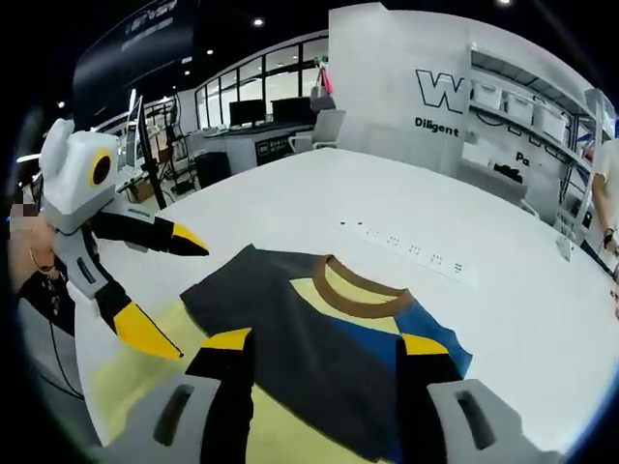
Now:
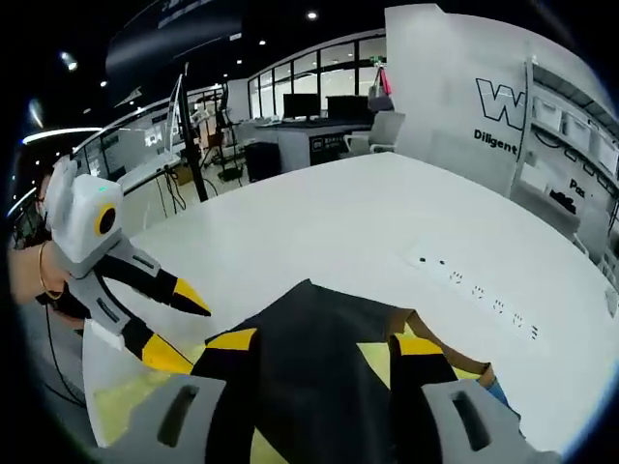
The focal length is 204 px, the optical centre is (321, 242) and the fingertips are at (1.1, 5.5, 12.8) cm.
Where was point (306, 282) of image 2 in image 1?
[250, 246]
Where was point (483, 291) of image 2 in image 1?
[419, 249]
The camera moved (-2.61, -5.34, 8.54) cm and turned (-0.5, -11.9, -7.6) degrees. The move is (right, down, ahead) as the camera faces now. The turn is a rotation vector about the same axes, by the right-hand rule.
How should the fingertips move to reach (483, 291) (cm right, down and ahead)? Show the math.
Same point in image 1: (419, 249)
Lens distortion: too large to triangulate
Depth by eye ≈ 22.3 cm
Right of the camera ≈ 23.7 cm
Down from the camera ≈ 7.2 cm
From the fingertips = (right, down, depth) - fingertips = (23.7, 7.2, 22.3) - (1.1, 5.5, 12.8) = (22.6, 1.7, 9.5) cm
Is that point where the fingertips would close? no
